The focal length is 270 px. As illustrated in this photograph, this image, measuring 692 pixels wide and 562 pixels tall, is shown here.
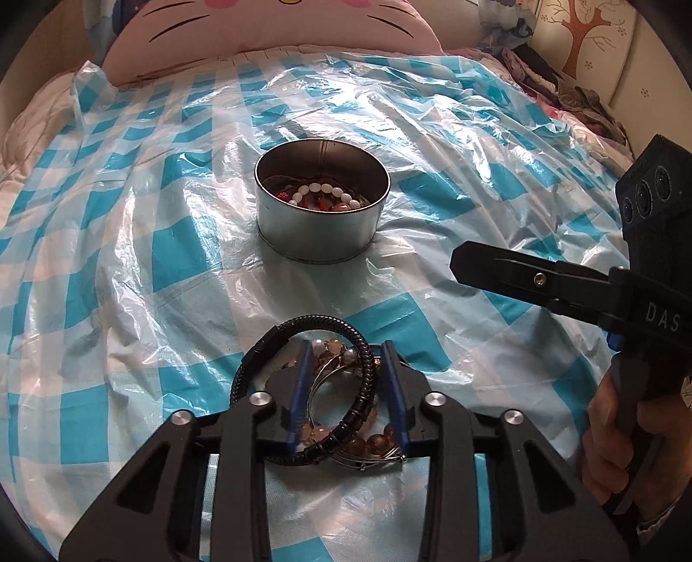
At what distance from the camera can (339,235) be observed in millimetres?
172

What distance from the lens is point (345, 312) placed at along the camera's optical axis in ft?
0.544

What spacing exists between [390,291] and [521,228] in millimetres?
172

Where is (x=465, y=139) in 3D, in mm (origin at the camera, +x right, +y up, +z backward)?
(169, 200, -304)

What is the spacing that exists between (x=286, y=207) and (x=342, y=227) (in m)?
0.038

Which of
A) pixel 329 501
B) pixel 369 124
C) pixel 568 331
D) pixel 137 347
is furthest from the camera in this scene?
pixel 369 124

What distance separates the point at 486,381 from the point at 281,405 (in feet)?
0.394

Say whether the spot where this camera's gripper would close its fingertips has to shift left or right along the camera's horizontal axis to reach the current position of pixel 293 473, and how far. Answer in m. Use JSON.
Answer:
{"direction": "left", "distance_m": 0.024}

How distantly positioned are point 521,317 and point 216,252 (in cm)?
22.5

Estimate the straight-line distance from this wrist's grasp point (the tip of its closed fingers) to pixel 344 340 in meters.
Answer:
0.018

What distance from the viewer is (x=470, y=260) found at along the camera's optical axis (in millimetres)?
103

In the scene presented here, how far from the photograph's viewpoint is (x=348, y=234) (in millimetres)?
174

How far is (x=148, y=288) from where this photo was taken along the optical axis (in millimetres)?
149

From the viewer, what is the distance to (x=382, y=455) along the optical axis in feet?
0.362

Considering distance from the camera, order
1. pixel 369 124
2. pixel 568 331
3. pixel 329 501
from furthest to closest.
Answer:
pixel 369 124
pixel 568 331
pixel 329 501

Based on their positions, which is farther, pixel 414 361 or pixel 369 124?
pixel 369 124

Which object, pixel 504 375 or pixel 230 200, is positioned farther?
pixel 230 200

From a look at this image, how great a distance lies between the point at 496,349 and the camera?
14.7 centimetres

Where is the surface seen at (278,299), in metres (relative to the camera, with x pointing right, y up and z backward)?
(-0.042, -0.010, -0.165)

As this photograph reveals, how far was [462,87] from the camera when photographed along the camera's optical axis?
50.3cm

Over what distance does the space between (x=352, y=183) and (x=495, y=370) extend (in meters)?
0.185

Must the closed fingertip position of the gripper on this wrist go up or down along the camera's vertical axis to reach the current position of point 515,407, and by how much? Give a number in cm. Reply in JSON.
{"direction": "down", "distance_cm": 4.0}

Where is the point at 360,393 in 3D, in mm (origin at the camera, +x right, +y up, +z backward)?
(8, -51, -116)

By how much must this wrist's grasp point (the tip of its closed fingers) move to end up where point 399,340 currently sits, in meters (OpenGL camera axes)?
(0.034, 0.000, -0.026)

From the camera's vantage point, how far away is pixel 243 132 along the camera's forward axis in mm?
261

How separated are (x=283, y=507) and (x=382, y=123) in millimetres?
375

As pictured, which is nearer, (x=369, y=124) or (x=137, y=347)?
(x=137, y=347)
